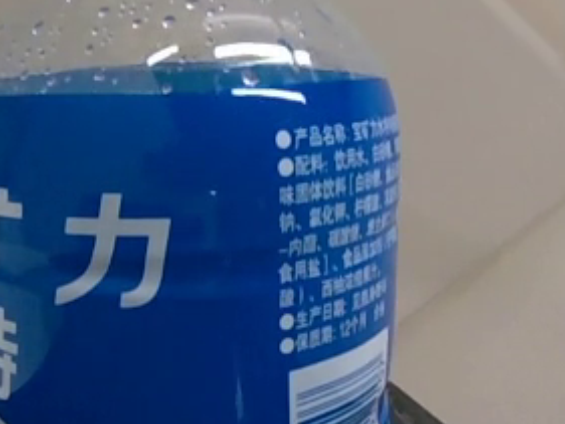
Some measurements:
<question>Camera-to-blue-labelled bottle seen at (177, 316) range? Round it.</question>
<answer>9 cm</answer>
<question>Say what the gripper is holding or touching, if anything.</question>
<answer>No gripper can be clearly made out in the photo, so it isn't possible to tell whether it is holding or touching anything.</answer>
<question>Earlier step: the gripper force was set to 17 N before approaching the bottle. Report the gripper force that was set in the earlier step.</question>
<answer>The gripper force was set to 17 N.</answer>
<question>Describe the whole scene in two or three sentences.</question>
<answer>A clear plastic bottle with a blue label fills most of the view, with white Chinese characters on the label and droplets on the clear part above it. Behind it is a plain beige surface with pale lines. A small dark object shows at the bottom edge, to the right of the bottle.</answer>
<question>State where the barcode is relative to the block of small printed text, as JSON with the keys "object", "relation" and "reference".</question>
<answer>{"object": "barcode", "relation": "under", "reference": "block of small printed text"}</answer>
